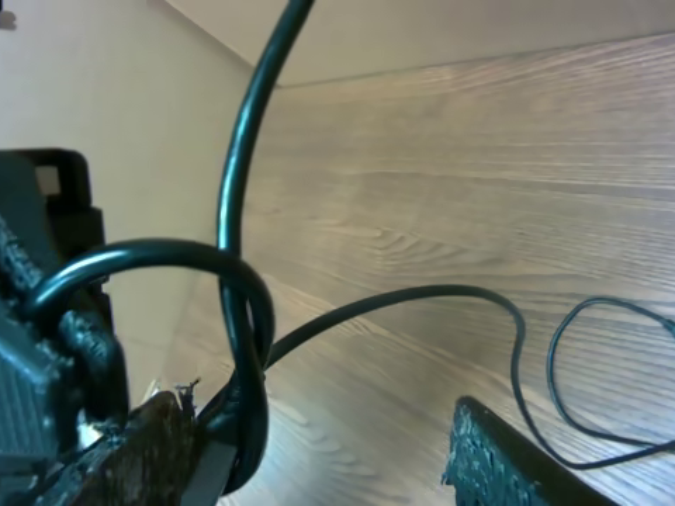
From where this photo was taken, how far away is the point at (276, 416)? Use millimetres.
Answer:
roughly 677 millimetres
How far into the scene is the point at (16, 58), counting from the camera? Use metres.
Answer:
roughly 0.711 metres
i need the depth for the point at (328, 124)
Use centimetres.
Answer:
roughly 80.3 centimetres
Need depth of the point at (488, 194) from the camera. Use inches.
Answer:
roughly 21.2 inches
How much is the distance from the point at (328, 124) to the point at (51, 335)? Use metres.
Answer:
roughly 0.764 metres
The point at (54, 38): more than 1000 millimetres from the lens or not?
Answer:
no
